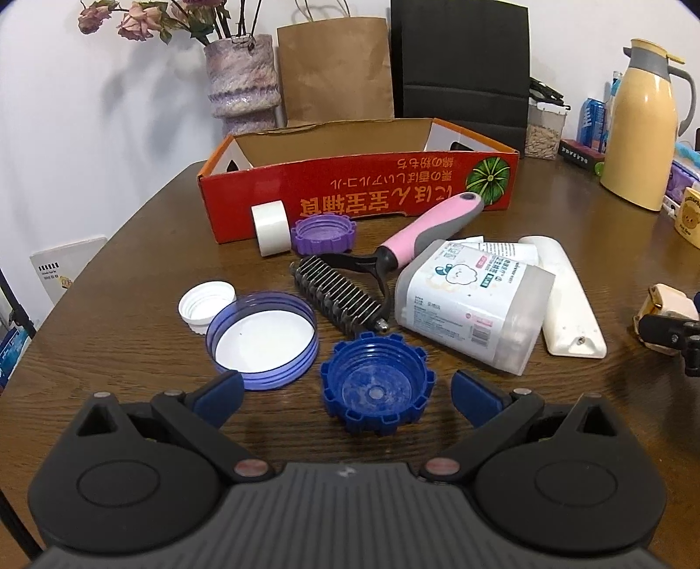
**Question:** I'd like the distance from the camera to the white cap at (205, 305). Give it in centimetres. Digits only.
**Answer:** 20.2

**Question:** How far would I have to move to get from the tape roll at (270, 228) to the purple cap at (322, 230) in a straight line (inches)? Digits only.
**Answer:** 1.7

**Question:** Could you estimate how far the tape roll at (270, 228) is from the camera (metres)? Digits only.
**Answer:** 0.249

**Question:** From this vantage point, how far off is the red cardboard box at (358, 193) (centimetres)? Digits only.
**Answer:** 29.5

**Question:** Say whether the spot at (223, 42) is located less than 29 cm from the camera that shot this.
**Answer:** no

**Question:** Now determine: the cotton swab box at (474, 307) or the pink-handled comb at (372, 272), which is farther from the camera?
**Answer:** pink-handled comb

